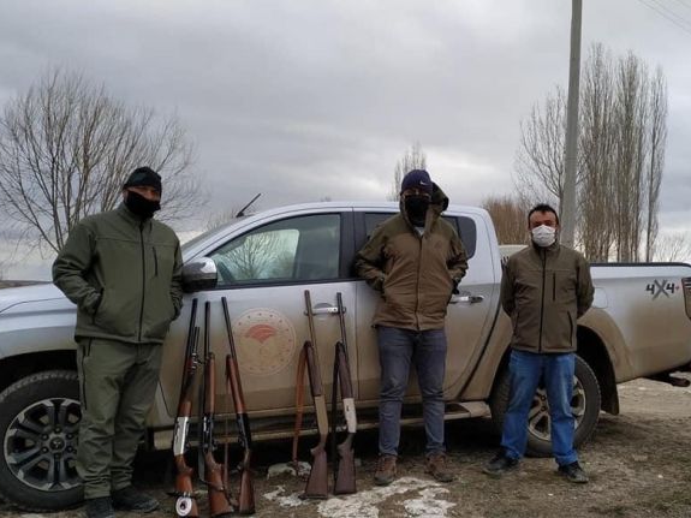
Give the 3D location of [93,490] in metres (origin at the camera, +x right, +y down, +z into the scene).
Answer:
(-1.39, 1.28, 3.72)

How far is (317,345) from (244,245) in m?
0.81

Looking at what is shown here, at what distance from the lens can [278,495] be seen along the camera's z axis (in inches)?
165

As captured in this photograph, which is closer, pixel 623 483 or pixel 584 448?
pixel 623 483

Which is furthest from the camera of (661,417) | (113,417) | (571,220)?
(571,220)

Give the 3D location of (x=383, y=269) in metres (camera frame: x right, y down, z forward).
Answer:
(0.25, 0.07, 4.50)

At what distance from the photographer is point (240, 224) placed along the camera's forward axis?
14.7 feet

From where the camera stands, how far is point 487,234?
507cm

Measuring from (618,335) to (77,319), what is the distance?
3.82 meters

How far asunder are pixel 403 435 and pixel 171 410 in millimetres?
2205

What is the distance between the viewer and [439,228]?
4576 mm

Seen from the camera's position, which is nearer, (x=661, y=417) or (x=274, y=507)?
(x=274, y=507)

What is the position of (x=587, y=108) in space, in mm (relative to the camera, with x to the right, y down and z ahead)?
(7199, -4479, 20536)

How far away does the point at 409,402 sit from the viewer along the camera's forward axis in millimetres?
4708

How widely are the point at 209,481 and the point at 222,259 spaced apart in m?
1.37

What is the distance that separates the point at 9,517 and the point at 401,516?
7.38 feet

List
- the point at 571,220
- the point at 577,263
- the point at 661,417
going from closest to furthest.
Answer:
the point at 577,263
the point at 661,417
the point at 571,220

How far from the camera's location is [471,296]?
4.82m

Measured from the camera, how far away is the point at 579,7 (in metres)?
11.2

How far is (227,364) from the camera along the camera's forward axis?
4.10 metres

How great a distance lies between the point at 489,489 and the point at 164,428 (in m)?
2.06

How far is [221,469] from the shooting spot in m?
3.87

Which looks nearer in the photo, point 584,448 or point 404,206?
point 404,206
